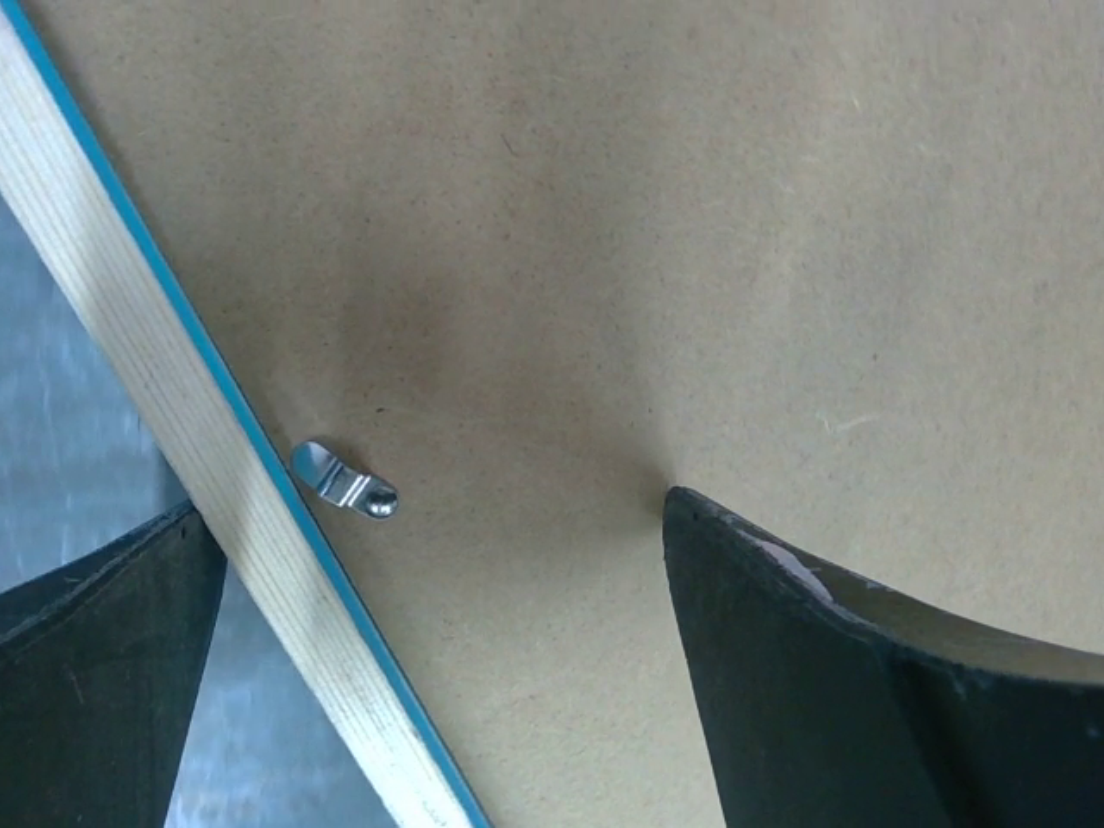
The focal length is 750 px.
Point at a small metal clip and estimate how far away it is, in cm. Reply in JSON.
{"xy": [352, 490], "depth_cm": 14.6}
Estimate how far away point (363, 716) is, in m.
0.152
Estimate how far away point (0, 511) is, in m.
0.148
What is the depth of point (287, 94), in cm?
12.8
